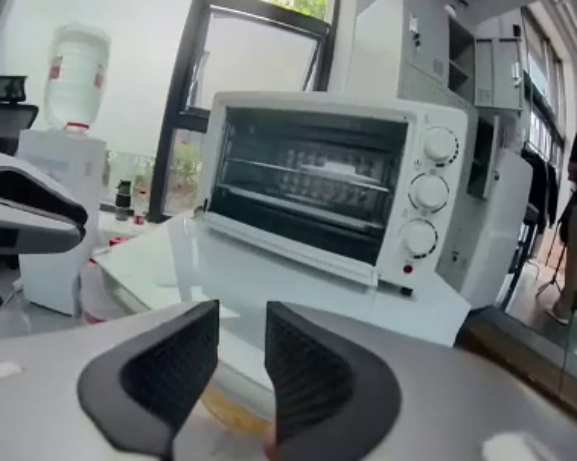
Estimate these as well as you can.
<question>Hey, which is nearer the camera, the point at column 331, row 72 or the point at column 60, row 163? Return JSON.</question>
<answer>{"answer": "point at column 60, row 163"}</answer>
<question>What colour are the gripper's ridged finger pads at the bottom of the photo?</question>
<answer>Black</answer>
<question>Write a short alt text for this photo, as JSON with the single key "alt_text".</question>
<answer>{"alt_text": "Wrist-camera view of a white countertop oven on a white table, with dark gripper fingers in the foreground and a water dispenser to the left."}</answer>
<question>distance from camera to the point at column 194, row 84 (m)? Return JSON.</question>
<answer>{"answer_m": 1.187}</answer>
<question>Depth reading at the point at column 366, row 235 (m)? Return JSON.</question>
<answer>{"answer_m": 0.346}</answer>
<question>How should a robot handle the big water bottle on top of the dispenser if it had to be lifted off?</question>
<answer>Grip firmly with two arms, keeping it upright</answer>
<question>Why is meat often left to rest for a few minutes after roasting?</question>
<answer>Resting lets the juices settle back through the meat, so less runs out when it is cut.</answer>
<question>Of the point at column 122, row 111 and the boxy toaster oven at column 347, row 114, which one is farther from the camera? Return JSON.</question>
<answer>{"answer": "point at column 122, row 111"}</answer>
